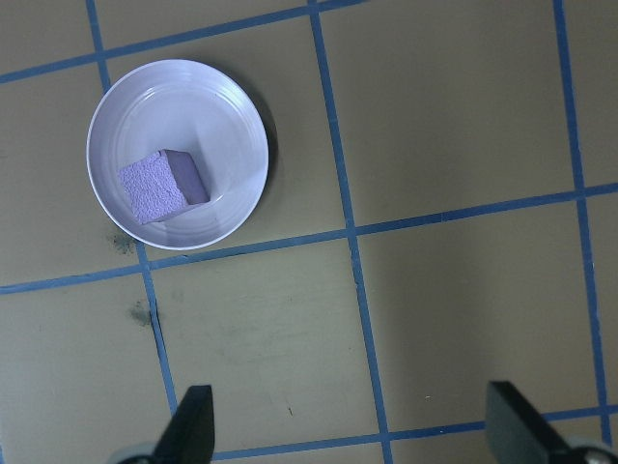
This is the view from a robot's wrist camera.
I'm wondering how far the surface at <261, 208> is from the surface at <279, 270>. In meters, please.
0.072 m
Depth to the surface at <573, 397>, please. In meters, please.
0.485 m
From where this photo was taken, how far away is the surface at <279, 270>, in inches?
19.7 in
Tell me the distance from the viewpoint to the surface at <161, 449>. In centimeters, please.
11.0 cm
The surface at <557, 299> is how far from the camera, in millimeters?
476 mm
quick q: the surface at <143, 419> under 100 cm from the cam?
yes
